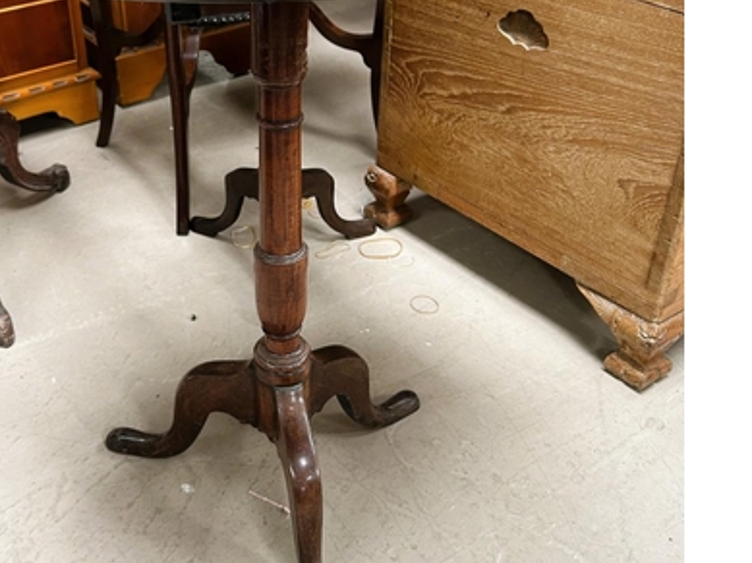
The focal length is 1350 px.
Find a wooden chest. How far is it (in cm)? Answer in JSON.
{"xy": [559, 105], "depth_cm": 160.4}
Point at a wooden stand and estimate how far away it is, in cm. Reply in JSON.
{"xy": [281, 345], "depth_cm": 138.2}
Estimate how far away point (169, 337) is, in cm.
172.1
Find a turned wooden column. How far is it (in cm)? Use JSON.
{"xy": [279, 180], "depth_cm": 128.9}
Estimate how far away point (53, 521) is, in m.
1.449
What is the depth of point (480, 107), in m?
1.720
